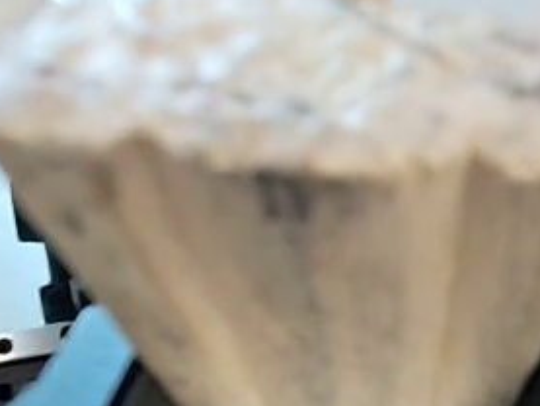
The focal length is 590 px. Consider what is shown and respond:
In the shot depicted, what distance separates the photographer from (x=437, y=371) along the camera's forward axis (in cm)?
6.2

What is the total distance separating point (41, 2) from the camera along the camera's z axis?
284mm

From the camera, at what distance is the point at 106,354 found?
67mm

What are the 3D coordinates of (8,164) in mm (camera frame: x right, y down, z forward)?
(-22, -3, 54)

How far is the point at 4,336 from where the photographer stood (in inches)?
8.76

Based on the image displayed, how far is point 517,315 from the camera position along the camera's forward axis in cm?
5.7

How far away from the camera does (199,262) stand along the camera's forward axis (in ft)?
0.19

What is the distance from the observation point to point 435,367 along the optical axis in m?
0.06

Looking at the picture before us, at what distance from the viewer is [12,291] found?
0.33 meters

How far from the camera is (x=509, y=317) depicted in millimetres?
57
